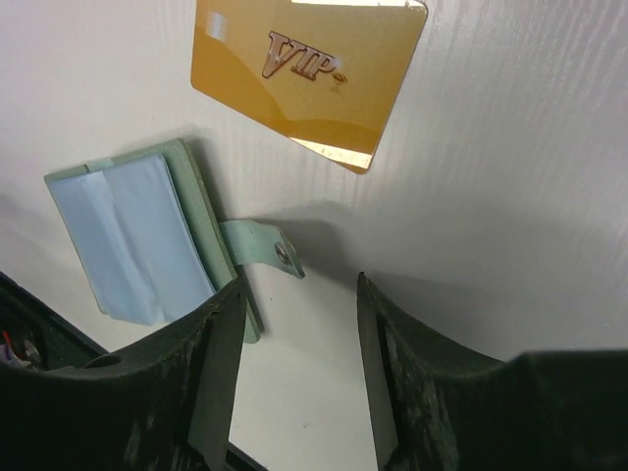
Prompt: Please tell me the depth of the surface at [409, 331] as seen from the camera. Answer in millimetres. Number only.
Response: 93

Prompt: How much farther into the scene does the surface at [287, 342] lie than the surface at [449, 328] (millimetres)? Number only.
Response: 52

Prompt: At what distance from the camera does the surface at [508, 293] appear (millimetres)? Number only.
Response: 122

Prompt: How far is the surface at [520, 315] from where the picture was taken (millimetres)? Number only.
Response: 123

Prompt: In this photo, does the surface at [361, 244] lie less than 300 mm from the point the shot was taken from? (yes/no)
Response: Yes

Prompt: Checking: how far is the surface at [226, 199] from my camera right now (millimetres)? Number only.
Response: 175

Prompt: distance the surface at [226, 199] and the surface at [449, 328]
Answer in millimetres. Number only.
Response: 108

